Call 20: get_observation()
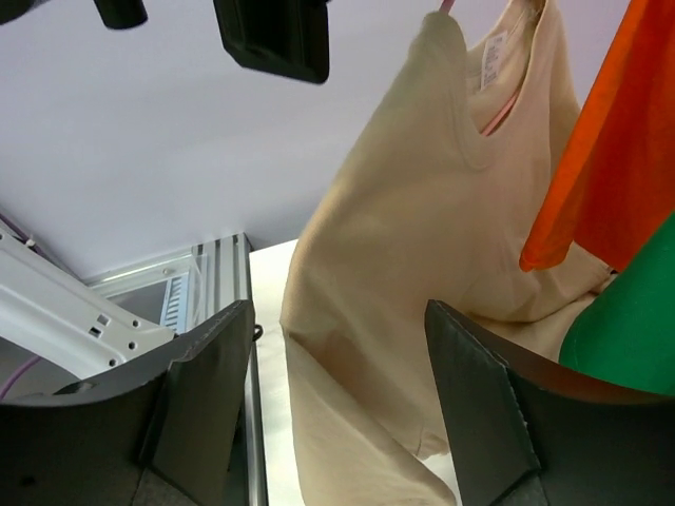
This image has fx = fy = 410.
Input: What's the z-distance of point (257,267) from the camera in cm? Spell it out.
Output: sixty-two centimetres
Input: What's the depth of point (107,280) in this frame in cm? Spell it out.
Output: sixty-six centimetres
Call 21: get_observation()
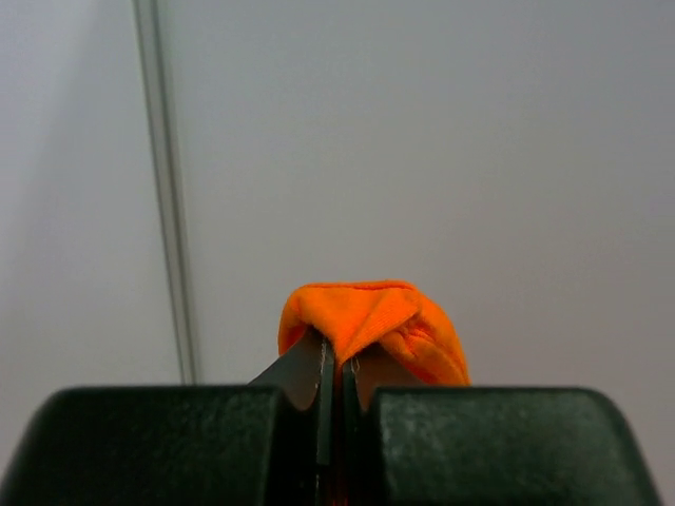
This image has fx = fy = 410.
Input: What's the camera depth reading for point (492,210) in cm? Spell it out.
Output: forty-seven centimetres
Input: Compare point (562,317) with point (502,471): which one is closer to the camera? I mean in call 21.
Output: point (502,471)
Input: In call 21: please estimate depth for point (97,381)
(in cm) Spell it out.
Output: sixty-three centimetres
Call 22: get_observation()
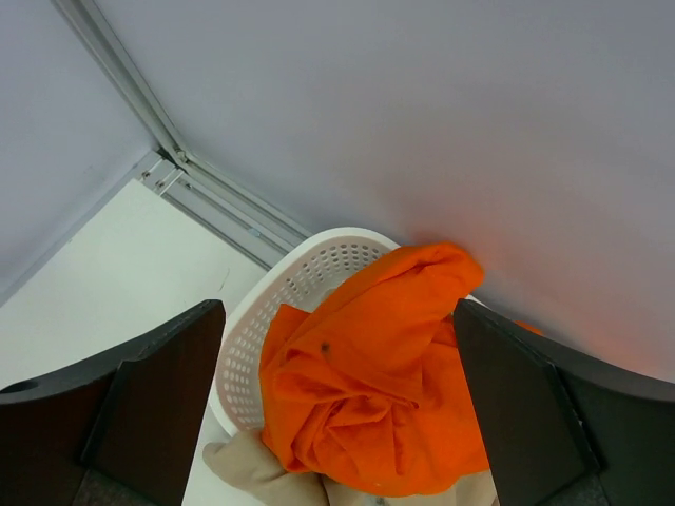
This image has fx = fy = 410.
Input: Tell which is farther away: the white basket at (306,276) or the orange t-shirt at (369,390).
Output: the white basket
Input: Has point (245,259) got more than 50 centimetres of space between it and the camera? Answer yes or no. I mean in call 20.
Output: yes
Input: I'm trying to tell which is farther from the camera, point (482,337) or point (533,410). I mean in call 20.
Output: point (482,337)
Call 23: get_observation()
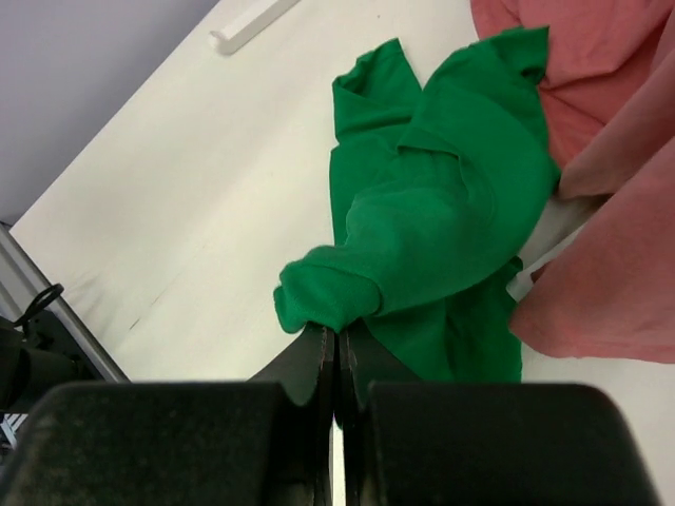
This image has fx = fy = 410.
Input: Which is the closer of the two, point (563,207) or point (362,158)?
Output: point (563,207)
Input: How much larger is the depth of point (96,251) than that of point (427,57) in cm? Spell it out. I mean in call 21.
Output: fourteen centimetres
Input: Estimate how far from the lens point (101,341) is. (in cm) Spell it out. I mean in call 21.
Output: sixty-two centimetres
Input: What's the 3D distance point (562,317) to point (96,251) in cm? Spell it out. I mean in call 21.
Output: sixty-one centimetres
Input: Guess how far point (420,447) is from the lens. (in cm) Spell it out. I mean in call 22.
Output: thirty-one centimetres
